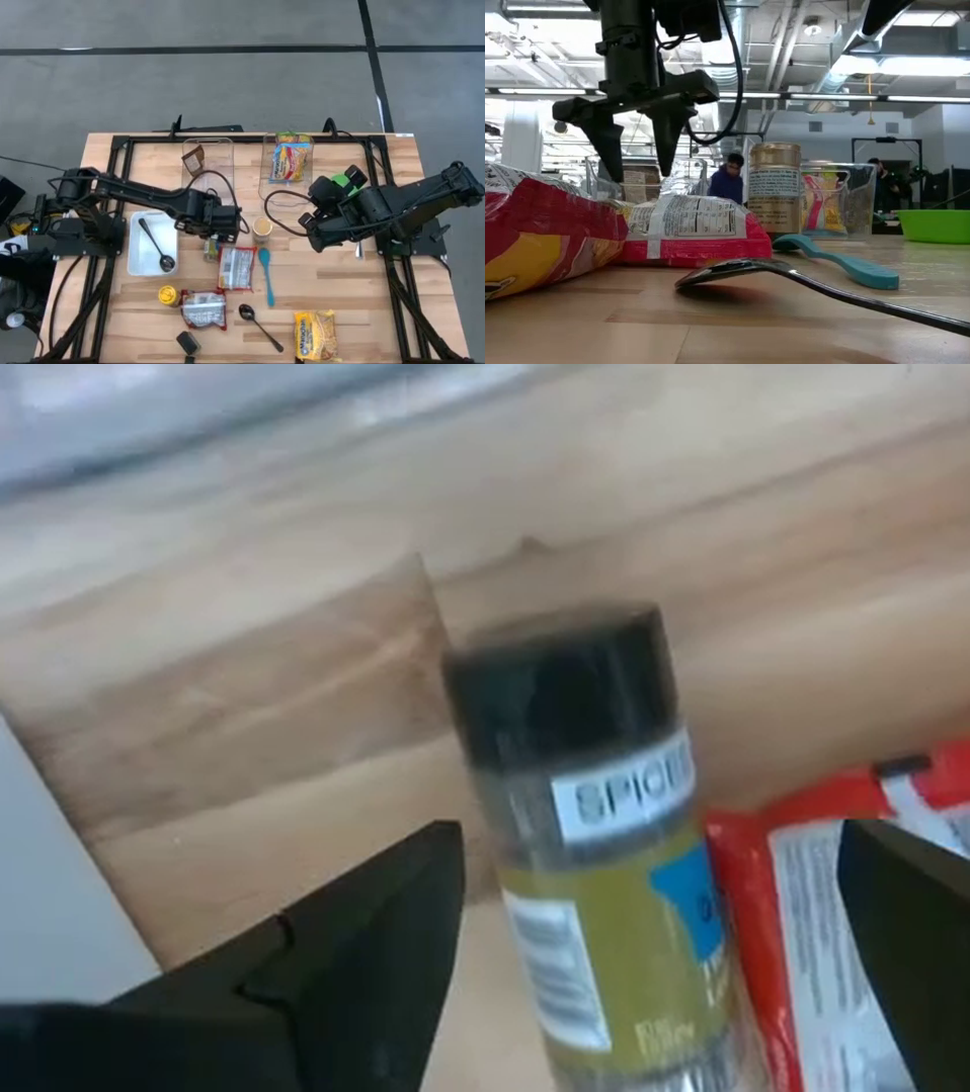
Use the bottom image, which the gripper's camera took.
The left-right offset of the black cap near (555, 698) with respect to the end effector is 1.7 centimetres to the left.
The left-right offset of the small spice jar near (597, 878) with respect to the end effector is 1.0 centimetres to the left.
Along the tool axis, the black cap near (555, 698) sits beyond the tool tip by 2.9 centimetres.
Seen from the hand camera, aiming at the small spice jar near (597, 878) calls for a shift down.
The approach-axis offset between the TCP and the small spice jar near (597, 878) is 2.4 centimetres.
